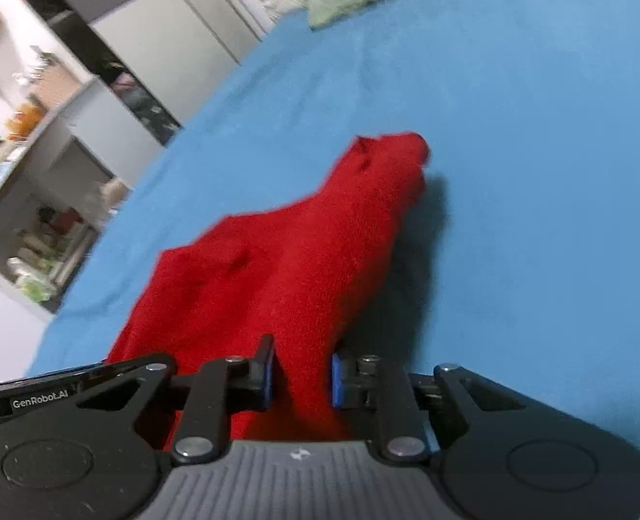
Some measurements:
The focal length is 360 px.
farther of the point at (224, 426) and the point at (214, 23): the point at (214, 23)
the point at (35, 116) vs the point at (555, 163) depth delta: 55.9cm
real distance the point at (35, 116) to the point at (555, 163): 122.2cm
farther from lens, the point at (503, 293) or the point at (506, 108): the point at (506, 108)
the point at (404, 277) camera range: 22.6cm
